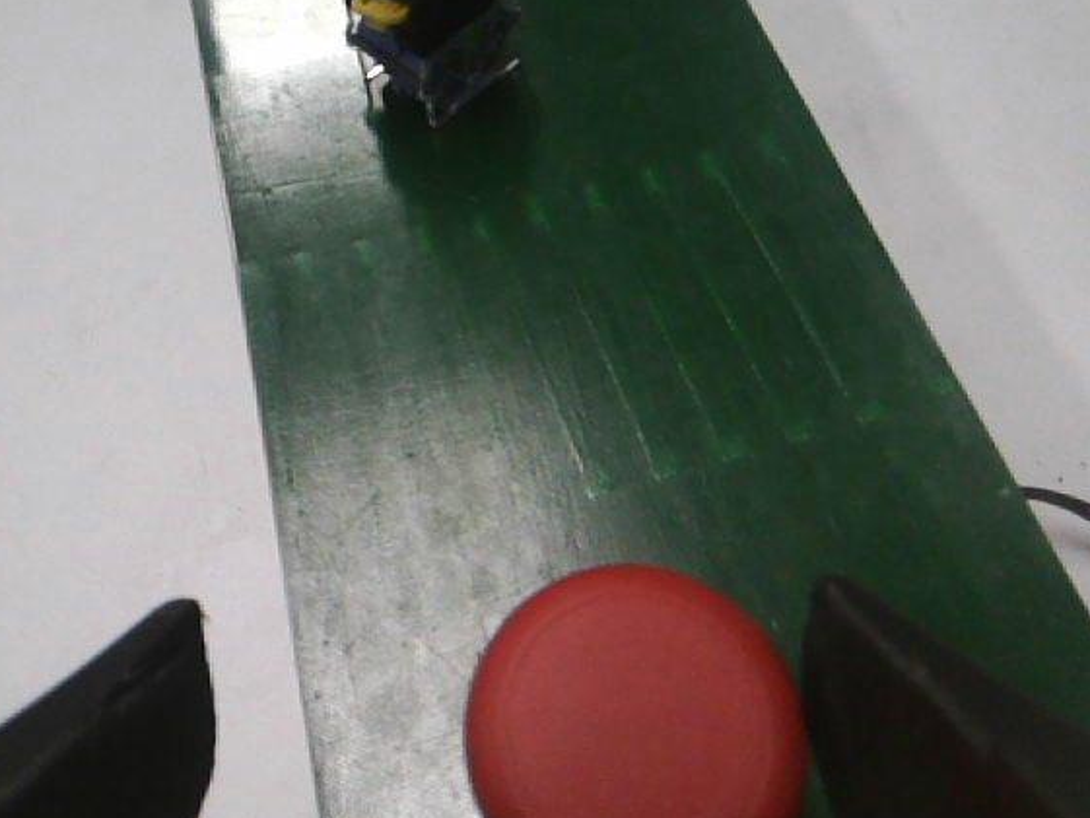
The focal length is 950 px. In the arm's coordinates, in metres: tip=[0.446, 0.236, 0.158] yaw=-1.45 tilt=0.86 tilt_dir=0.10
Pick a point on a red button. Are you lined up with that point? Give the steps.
Red button: pixel (638, 725)
Going straight down, the gripper lands at: (523, 664)
Offset right in the image: about 0.013 m
Offset up in the image: about -0.009 m
Image right, in the arm's axes = (cos(yaw), sin(yaw)) = (cos(-1.45), sin(-1.45)) = (0.121, -0.993)
Image up, in the arm's axes = (-sin(yaw), cos(yaw)) = (0.993, 0.121)
Move = offset right * image right + offset up * image up = 0.013 * (0.121, -0.993) + (-0.009) * (0.993, 0.121) = (-0.007, -0.014) m
New position = tip + move = (0.446, 0.236) + (-0.007, -0.014) = (0.439, 0.222) m
Length of the move = sqrt((-0.007)^2 + (-0.014)^2) = 0.016 m
Lined up (within 0.02 m)? 0.016 < 0.02, so yes
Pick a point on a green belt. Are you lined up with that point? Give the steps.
Green belt: pixel (525, 346)
Going straight down, the gripper lands at: (523, 664)
Offset right in the image: about 0.004 m
Offset up in the image: about 0.086 m
Image right, in the arm's axes = (cos(yaw), sin(yaw)) = (cos(-1.45), sin(-1.45)) = (0.121, -0.993)
Image up, in the arm's axes = (-sin(yaw), cos(yaw)) = (0.993, 0.121)
Move = offset right * image right + offset up * image up = 0.004 * (0.121, -0.993) + 0.086 * (0.993, 0.121) = (0.086, 0.006) m
New position = tip + move = (0.446, 0.236) + (0.086, 0.006) = (0.532, 0.242) m
Length of the move = sqrt(0.086^2 + 0.006^2) = 0.086 m
Lined up (within 0.02 m)? 0.086 >= 0.02, so no
